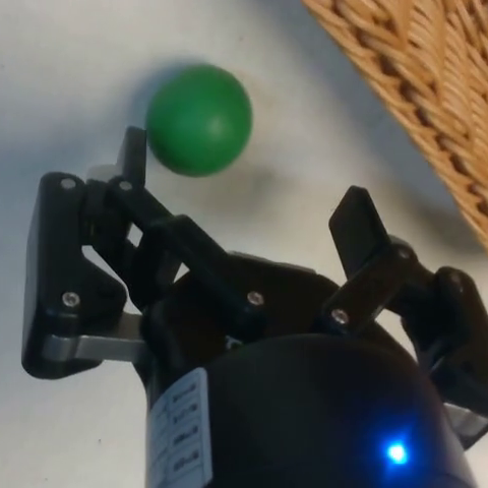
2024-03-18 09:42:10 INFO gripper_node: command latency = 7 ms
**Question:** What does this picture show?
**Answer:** A black robot gripper with open fingers is near a green ball on a pale surface, with part of a woven wicker item in the upper right corner.

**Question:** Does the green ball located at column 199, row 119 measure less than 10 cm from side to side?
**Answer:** Yes.

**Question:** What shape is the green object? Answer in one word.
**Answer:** Round

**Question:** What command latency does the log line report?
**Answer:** 7 ms

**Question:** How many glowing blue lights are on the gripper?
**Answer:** Just one

